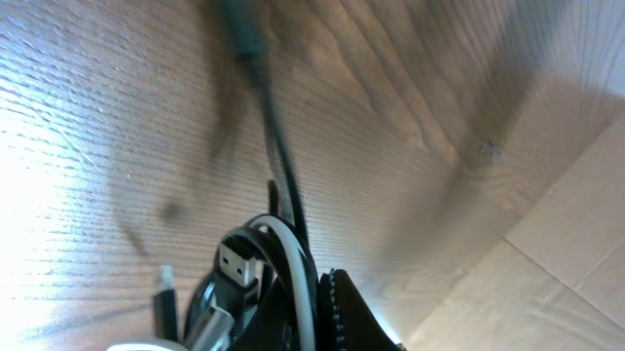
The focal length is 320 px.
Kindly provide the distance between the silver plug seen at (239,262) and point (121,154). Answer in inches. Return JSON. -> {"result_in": 2.9}
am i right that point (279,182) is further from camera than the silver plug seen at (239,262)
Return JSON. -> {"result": true}
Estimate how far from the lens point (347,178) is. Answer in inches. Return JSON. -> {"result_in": 9.9}
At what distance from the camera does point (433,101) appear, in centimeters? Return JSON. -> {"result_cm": 25.6}
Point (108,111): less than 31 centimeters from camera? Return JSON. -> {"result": true}
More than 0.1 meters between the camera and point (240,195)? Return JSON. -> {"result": true}
